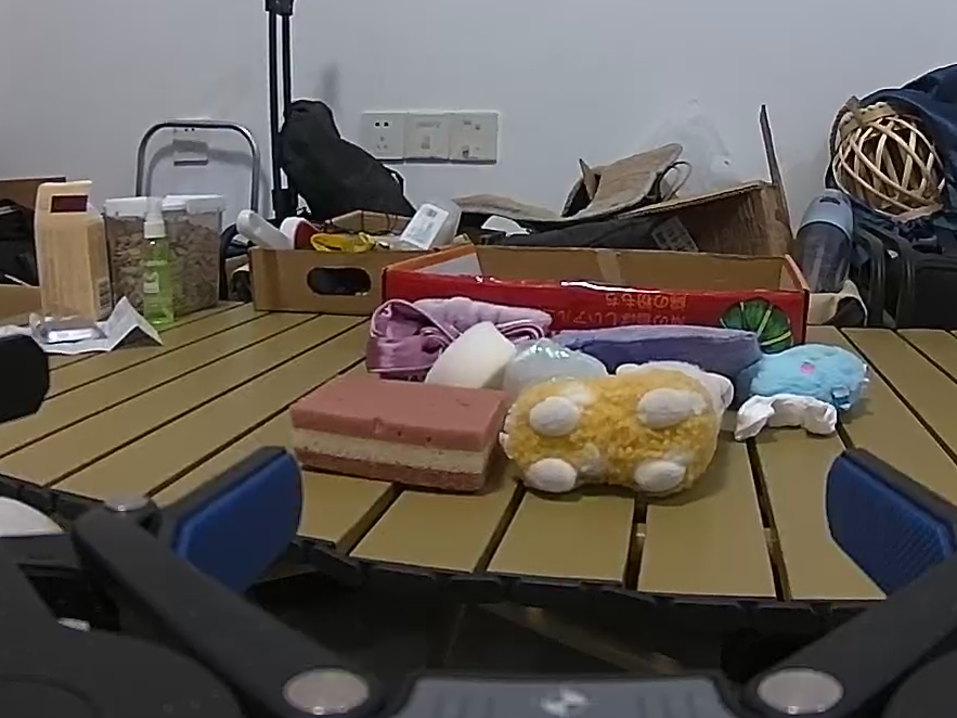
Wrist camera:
With zero at the image's left edge, would a horizontal ruler reading at the pink layered sponge @ (400, 435) exceed one at the yellow plush @ (617, 430)?
=> No.
If the robot exchanged the positions of the blue plush @ (812, 379) and the pink layered sponge @ (400, 435), would the pink layered sponge @ (400, 435) appear on the left or right of the blue plush @ (812, 379)?
=> Right.
